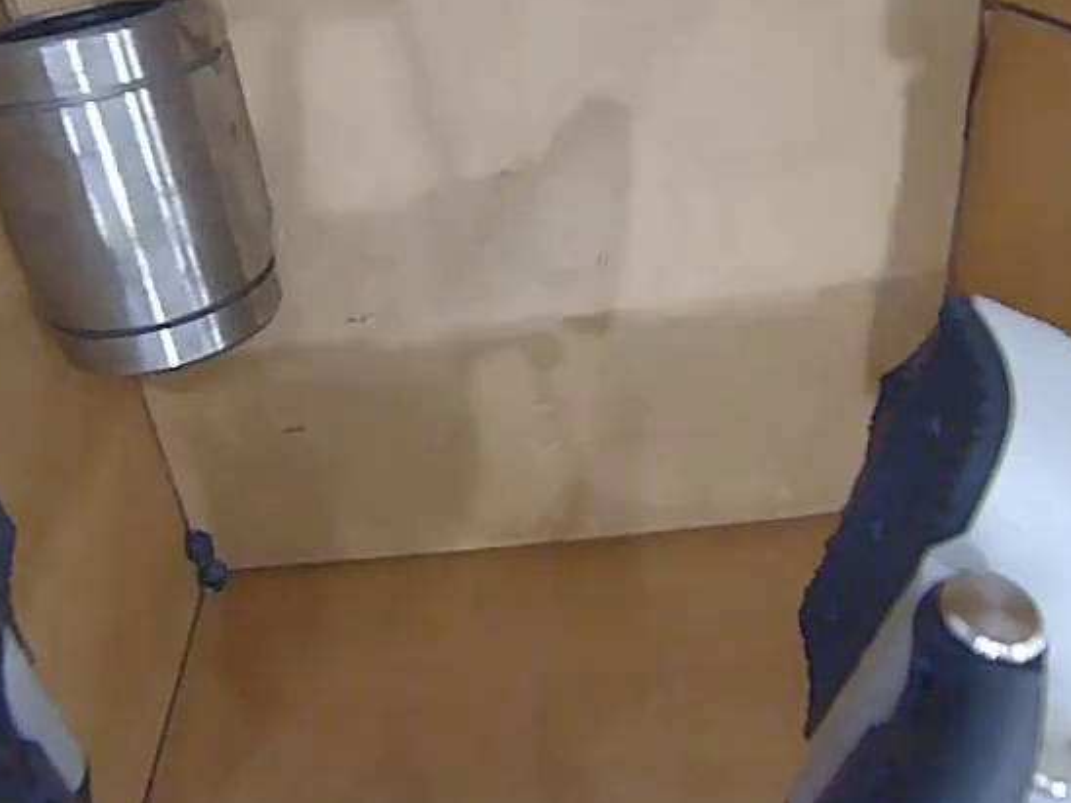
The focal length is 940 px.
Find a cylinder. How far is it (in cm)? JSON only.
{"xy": [104, 120], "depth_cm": 17.1}
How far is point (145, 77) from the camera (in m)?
0.170
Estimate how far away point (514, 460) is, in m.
0.267
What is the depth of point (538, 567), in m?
0.277
